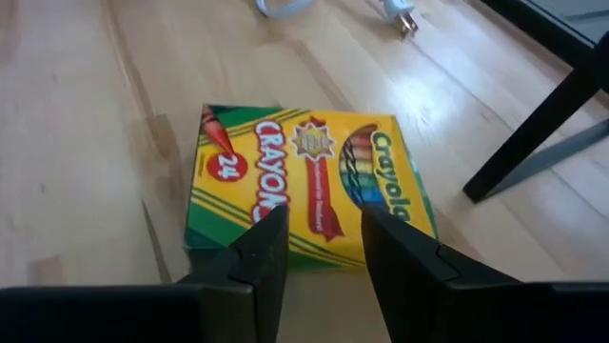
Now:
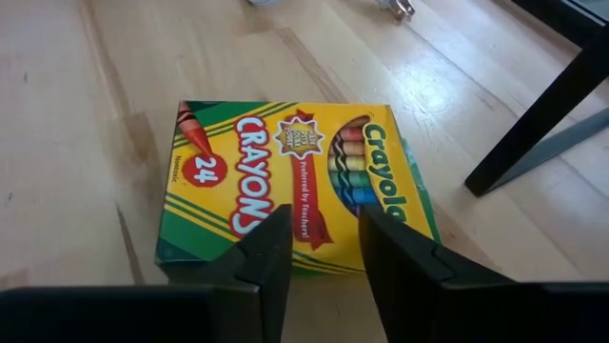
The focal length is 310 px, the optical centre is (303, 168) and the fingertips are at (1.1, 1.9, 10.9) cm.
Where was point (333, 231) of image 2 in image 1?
[344, 225]
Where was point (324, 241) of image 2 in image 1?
[336, 234]
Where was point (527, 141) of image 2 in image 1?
[521, 153]
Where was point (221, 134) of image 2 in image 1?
[241, 135]
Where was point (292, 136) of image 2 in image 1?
[306, 140]
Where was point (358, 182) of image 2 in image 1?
[366, 183]
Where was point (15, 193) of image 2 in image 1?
[48, 186]
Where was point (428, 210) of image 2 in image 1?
[430, 212]
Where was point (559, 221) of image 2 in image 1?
[549, 229]
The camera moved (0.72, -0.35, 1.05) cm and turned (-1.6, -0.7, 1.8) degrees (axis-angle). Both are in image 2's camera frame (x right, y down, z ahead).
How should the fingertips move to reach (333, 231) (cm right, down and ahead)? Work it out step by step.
Match in image 1: (344, 225)
Lens distortion: small
Corrected for the turn = (344, 225) rotated by (1.6, 0.7, -1.8) degrees = (349, 215)
Parallax in x = 349 - 333 = 16 px
Pixels from centre = 349 - 303 = 46 px
Depth = (focal length · move right - pixels from centre · move ahead) / parallax = (310 · 0.72 - 46 · 1.05) / 16 = (223.2 - 48.3) / 16 = 174.9 / 16 = 10.9 cm
Right of the camera = (x - centre x) · depth / focal length = (333 - 303) · 10.9 / 310 = 1.1 cm
Down from the camera = (y - centre y) · depth / focal length = (231 - 168) · 10.9 / 310 = 2.2 cm
Offset = (right, down, depth) - fingertips = (1.1, 2.2, 10.9) - (1.1, 1.9, 10.9) = (0.0, 0.3, 0.0) cm
Would closing now pinch that exact spot? yes
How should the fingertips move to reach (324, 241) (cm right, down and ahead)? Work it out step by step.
Match in image 1: (336, 234)
Lens distortion: small
Corrected for the turn = (336, 234) rotated by (1.6, 0.7, -1.8) degrees = (342, 224)
Parallax in x = 342 - 324 = 18 px
Pixels from centre = 342 - 303 = 39 px
Depth = (focal length · move right - pixels from centre · move ahead) / parallax = (310 · 0.72 - 39 · 1.05) / 18 = (223.2 - 40.95) / 18 = 182.25 / 18 = 10.1 cm
Right of the camera = (x - centre x) · depth / focal length = (324 - 303) · 10.1 / 310 = 0.7 cm
Down from the camera = (y - centre y) · depth / focal length = (241 - 168) · 10.1 / 310 = 2.4 cm
Offset = (right, down, depth) - fingertips = (0.7, 2.4, 10.1) - (1.1, 1.9, 10.9) = (-0.4, 0.5, -0.8) cm
Would closing now pinch that exact spot? yes
